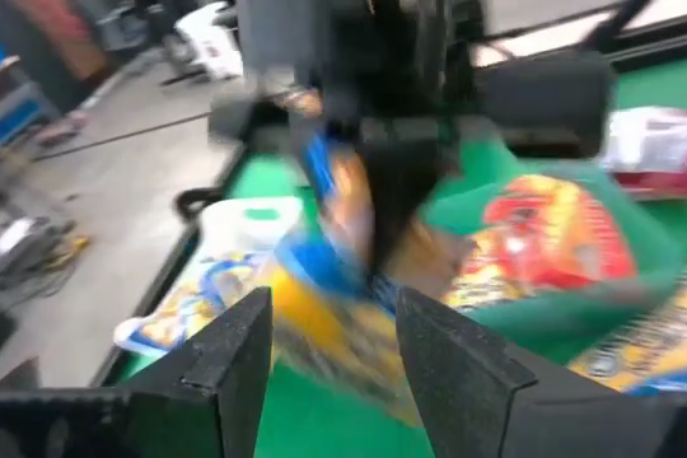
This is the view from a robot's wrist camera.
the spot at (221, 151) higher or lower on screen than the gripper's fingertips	Higher.
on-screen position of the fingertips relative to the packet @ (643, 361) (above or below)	Above.
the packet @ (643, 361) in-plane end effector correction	20 cm to the right, then 10 cm down.
